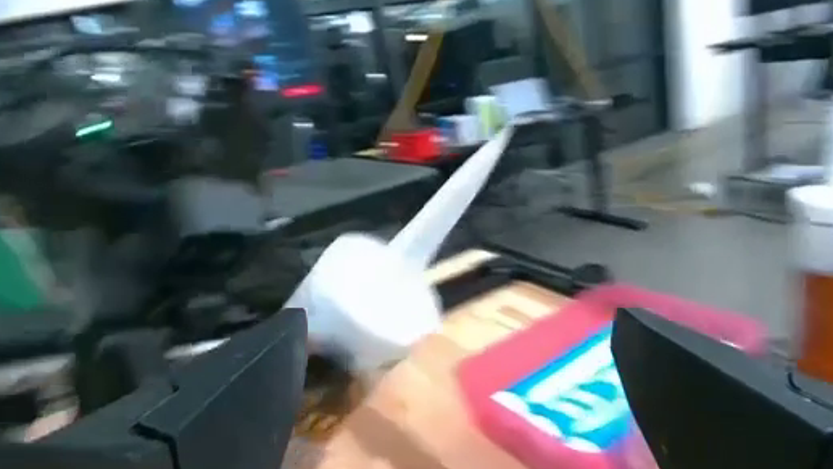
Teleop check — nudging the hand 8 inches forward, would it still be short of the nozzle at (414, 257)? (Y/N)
N

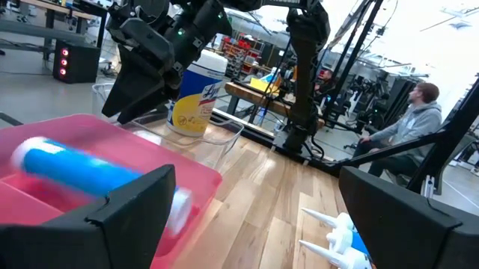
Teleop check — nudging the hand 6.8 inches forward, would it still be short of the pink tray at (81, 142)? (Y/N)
Y

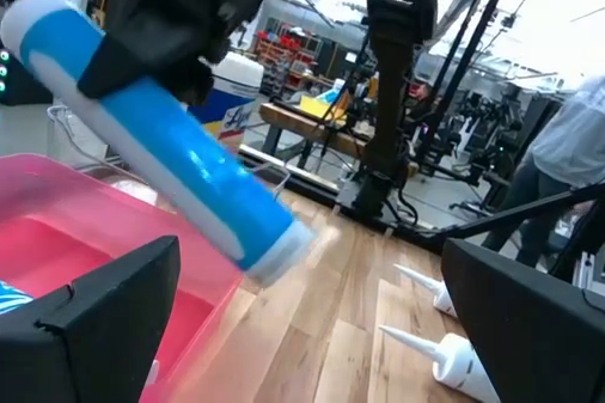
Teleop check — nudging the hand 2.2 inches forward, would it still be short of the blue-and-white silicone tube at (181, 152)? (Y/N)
Y

